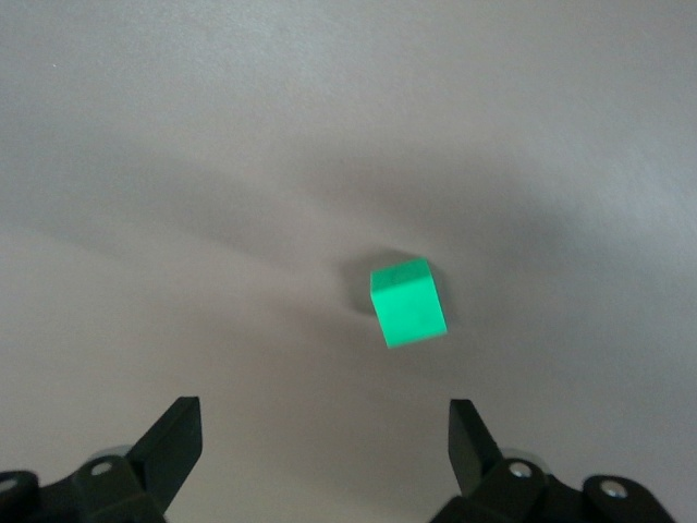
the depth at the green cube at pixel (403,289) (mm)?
220 mm, roughly.
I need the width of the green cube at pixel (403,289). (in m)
I'd estimate 0.033 m.
